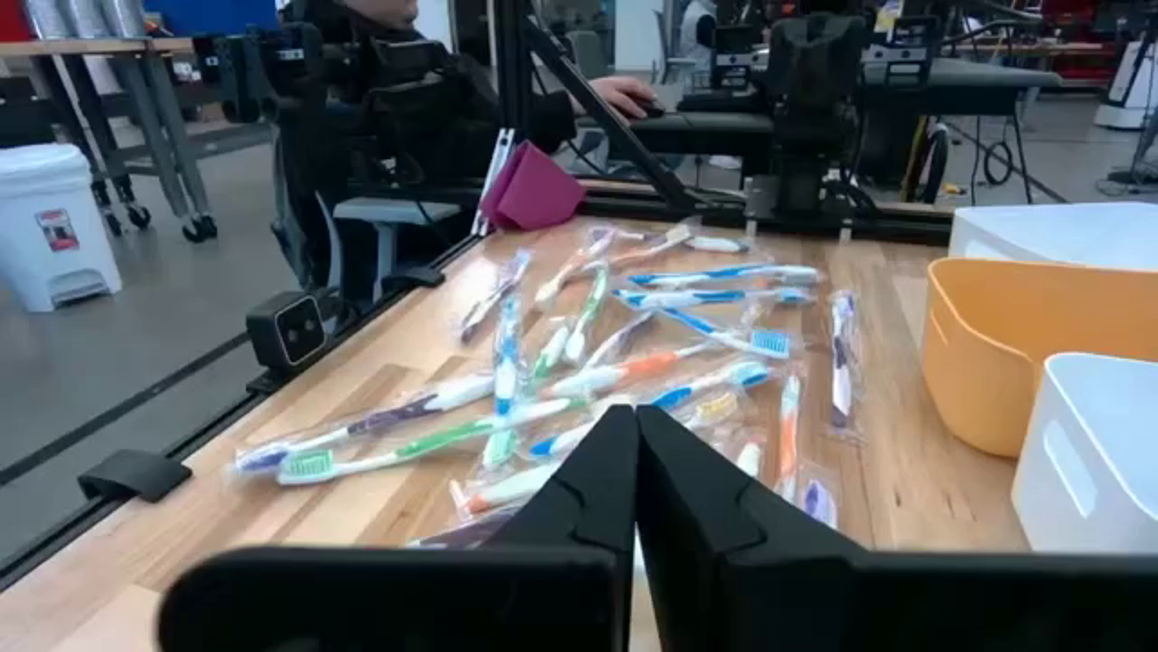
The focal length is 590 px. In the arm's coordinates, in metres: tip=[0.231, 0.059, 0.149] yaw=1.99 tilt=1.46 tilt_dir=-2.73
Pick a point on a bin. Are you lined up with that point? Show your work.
Bin: at (1015, 314)
Spot straight below the gripper: below the picture
Gap right in the picture: about 0.308 m
Gap up in the picture: about 0.293 m
Picture right, in the arm's axes = (cos(yaw), sin(yaw)) = (cos(1.99), sin(1.99)) = (-0.407, 0.913)
Picture up, in the arm's axes = (-sin(yaw), cos(yaw)) = (-0.913, -0.407)
Move = gap right * picture right + gap up * picture up = 0.308 * (-0.407, 0.913) + 0.293 * (-0.913, -0.407) = (-0.393, 0.162) m
Goal = tip + move = (0.231, 0.059) + (-0.393, 0.162) = (-0.162, 0.221) m
Distance to move = sqrt((-0.393)^2 + 0.162^2) = 0.425 m
Lined up (within 0.02 m)? 0.425 >= 0.02, so no
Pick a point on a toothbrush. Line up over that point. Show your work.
Toothbrush: at (456, 392)
Spot straight below the gripper: below the picture
Gap right in the picture: about -0.095 m
Gap up in the picture: about 0.251 m
Picture right, in the arm's axes = (cos(yaw), sin(yaw)) = (cos(1.99), sin(1.99)) = (-0.407, 0.913)
Picture up, in the arm's axes = (-sin(yaw), cos(yaw)) = (-0.913, -0.407)
Move = gap right * picture right + gap up * picture up = -0.095 * (-0.407, 0.913) + 0.251 * (-0.913, -0.407) = (-0.190, -0.189) m
Goal = tip + move = (0.231, 0.059) + (-0.190, -0.189) = (0.041, -0.130) m
Distance to move = sqrt((-0.190)^2 + (-0.189)^2) = 0.268 m
Lined up already (within 0.02 m)? 0.268 >= 0.02, so no
